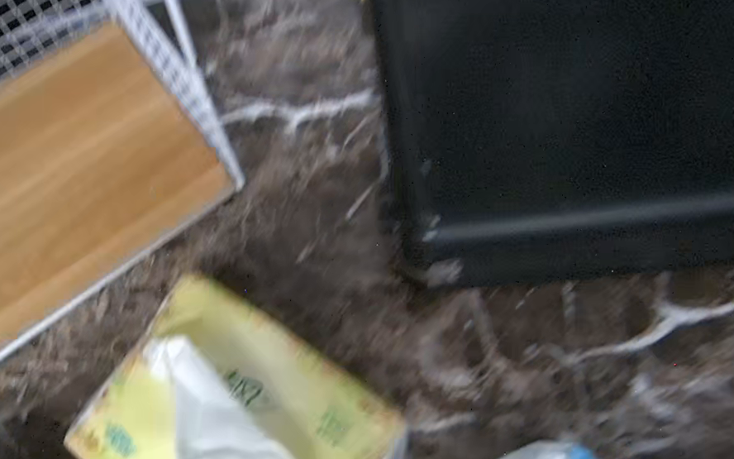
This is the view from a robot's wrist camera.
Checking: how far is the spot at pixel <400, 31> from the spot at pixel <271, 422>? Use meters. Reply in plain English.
Looks like 0.20 metres.

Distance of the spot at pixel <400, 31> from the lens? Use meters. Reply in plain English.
Maybe 0.31 metres.

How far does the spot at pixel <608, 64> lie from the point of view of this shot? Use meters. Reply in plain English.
Somewhere near 0.29 metres.

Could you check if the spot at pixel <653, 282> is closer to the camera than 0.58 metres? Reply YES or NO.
YES

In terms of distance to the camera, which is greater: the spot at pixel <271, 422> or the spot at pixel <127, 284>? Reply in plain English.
Probably the spot at pixel <127, 284>.

